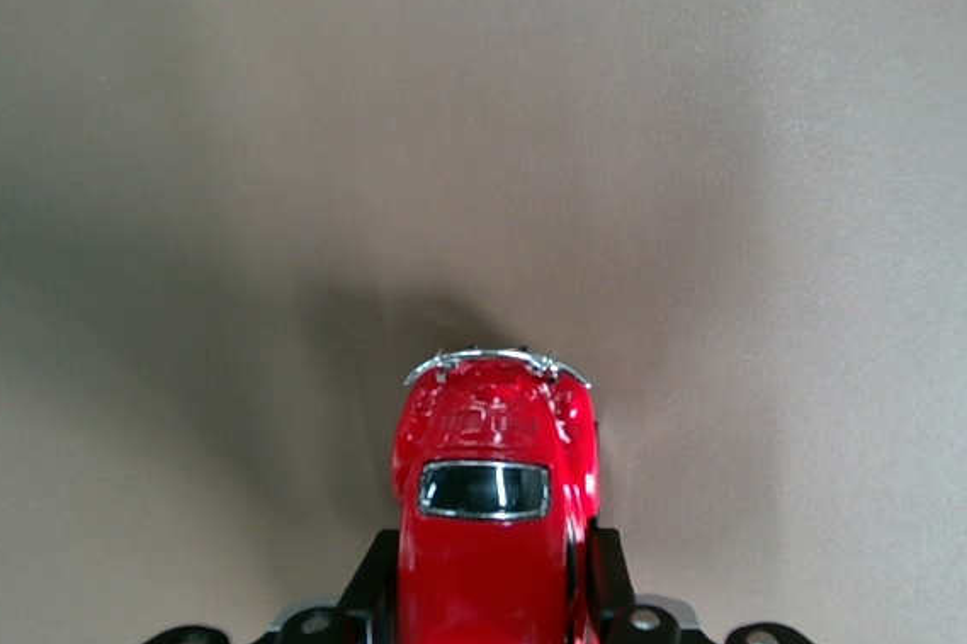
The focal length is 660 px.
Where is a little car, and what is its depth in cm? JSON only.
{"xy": [495, 464], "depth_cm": 12.5}
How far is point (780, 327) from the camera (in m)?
0.143
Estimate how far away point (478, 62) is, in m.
0.141
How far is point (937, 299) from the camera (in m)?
0.137
